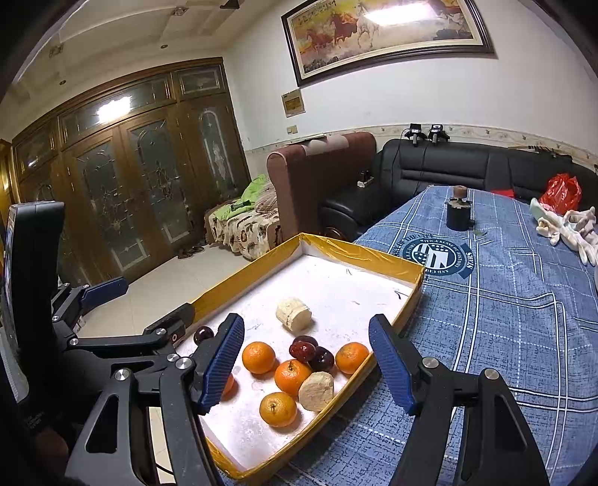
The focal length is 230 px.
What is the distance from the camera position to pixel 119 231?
6.974 ft

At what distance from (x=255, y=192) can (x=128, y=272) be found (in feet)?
6.353

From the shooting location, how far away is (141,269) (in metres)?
2.420

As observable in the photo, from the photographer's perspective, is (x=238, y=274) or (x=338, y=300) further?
(x=238, y=274)

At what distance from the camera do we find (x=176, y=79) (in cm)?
200.3

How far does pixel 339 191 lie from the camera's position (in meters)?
1.537

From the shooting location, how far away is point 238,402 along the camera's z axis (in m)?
0.194

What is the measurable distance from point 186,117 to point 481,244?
130.18 inches

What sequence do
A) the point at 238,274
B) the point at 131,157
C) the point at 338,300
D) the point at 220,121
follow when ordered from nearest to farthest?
the point at 338,300
the point at 238,274
the point at 131,157
the point at 220,121

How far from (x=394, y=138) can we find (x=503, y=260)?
1697 mm

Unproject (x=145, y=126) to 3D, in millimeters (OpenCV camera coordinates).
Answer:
(-1976, -1616, 1985)

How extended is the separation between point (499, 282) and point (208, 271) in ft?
7.338

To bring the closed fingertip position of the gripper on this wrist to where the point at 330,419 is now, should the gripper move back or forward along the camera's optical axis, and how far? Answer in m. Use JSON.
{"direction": "forward", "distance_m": 0.046}

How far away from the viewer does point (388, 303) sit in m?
0.284

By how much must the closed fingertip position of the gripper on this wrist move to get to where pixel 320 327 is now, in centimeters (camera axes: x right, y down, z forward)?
(1.7, 4.8, 14.3)

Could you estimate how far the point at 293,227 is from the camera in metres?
1.465

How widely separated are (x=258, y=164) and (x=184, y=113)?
1334 mm

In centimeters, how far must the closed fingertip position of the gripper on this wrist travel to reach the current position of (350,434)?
12.9

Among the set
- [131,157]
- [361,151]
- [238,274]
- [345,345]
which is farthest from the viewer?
[131,157]

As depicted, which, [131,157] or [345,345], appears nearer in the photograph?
[345,345]

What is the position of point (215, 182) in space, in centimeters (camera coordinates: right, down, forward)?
(-124.7, -105.4, 293.1)

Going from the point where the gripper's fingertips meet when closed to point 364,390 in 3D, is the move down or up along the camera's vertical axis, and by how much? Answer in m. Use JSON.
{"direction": "down", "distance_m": 0.094}

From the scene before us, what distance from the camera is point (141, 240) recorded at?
7.774ft

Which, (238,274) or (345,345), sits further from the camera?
(238,274)

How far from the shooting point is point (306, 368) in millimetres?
197

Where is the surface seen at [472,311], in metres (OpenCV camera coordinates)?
(0.221, 0.071, 0.239)

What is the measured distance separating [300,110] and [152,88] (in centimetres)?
201.3
